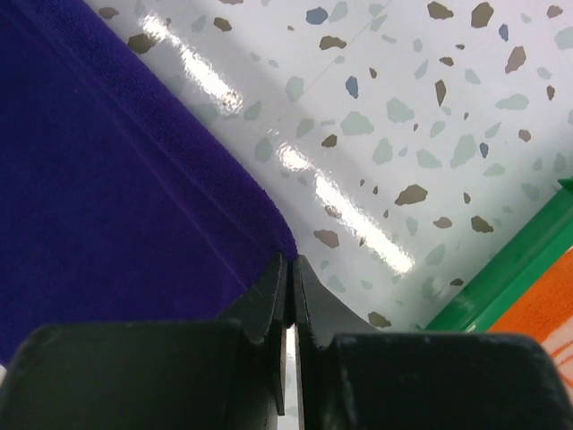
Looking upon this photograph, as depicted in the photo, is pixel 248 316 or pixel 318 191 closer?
pixel 248 316

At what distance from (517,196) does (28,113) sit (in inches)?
14.39

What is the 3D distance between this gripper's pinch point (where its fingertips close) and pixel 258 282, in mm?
42

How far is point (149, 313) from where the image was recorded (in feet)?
0.86

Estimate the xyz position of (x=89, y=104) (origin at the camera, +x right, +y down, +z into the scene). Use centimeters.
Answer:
(-14.4, -8.2, 24.6)

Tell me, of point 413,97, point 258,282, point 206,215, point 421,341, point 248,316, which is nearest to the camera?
point 421,341

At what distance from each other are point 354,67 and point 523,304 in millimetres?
203

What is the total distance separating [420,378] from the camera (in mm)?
30

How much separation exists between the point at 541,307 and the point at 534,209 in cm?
7.5

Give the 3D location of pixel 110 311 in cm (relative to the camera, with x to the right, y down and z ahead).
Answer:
(-13.7, 6.8, 26.2)

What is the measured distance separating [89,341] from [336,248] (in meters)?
0.24

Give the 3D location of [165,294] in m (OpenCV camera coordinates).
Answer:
(-0.095, 0.055, 0.261)

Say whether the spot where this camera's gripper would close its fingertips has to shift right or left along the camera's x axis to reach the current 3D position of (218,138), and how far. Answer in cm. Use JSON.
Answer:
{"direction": "left", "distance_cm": 5.5}

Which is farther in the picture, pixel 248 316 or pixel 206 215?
pixel 206 215

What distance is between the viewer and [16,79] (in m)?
0.25

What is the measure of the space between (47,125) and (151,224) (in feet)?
0.34

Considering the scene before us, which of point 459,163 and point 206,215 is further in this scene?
point 459,163

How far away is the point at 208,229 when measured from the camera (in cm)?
24.2

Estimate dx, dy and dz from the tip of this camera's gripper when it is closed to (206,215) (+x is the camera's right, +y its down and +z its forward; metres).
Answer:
(-0.057, -0.021, 0.086)

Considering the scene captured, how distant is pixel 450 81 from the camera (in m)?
0.26

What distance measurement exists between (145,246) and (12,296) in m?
0.11

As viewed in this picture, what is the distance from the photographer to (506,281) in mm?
222

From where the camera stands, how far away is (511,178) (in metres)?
0.26

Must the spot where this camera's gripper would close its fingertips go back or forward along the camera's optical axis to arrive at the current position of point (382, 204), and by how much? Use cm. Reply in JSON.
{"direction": "forward", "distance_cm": 11.7}

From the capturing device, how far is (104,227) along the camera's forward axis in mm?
257

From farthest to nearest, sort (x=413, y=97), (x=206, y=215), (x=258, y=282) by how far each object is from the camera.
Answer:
(x=413, y=97), (x=206, y=215), (x=258, y=282)

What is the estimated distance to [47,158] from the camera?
25.3 centimetres
